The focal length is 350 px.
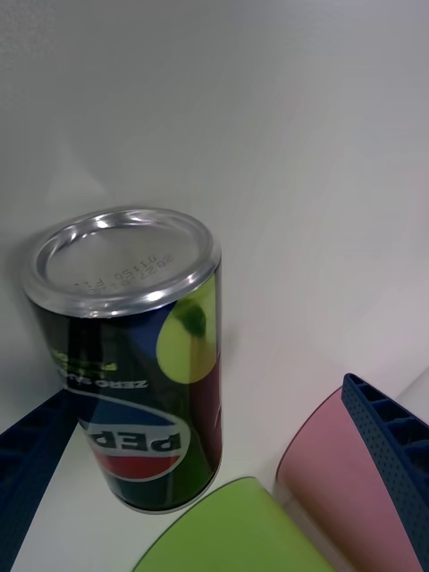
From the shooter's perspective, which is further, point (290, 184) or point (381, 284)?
point (381, 284)

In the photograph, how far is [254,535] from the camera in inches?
10.10

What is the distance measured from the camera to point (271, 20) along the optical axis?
119 millimetres

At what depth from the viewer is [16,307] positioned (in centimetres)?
11.2

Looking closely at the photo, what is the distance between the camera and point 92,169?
0.349ft

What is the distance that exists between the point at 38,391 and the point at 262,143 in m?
0.131

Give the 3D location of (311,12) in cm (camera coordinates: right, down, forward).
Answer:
(3.7, -10.1, 12.7)

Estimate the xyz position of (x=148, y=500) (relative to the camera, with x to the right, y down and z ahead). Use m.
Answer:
(-0.022, 0.077, 0.126)

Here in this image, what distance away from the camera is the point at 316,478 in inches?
12.49

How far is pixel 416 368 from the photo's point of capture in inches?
21.49

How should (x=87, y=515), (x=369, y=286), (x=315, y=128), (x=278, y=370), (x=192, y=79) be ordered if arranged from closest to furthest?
(x=192, y=79)
(x=315, y=128)
(x=87, y=515)
(x=278, y=370)
(x=369, y=286)

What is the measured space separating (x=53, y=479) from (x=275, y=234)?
15.7 centimetres

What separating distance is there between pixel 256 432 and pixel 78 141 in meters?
0.247

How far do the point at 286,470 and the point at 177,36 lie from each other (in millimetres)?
360

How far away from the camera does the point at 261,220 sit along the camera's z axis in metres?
0.164

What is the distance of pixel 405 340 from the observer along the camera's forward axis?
1.400 feet

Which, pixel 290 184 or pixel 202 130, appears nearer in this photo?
pixel 202 130

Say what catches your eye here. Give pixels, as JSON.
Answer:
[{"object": "can", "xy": [134, 357]}]
